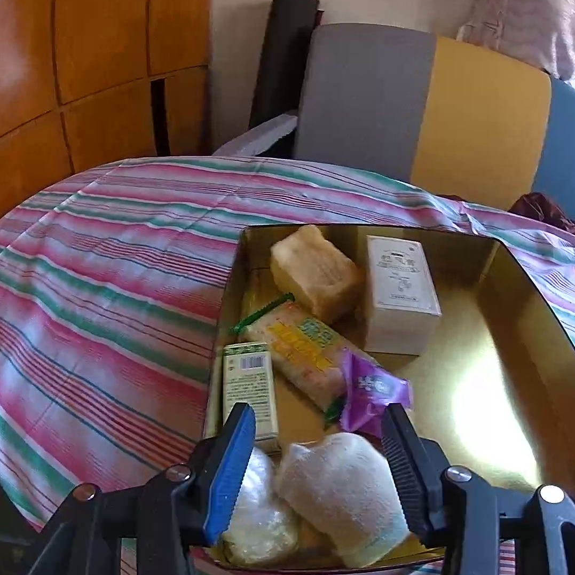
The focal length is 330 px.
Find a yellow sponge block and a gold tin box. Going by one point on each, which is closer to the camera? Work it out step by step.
Yellow sponge block: at (314, 271), depth ≈ 26.5 cm
Gold tin box: at (560, 335), depth ≈ 22.5 cm
Comparison: 22.5 < 26.5
Answer: gold tin box
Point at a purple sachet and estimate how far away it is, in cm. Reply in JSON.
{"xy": [373, 388], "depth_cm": 18.8}
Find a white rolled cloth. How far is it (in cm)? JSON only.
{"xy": [346, 490], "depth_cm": 14.3}
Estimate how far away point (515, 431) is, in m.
0.218
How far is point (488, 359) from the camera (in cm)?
26.6
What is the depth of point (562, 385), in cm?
22.0
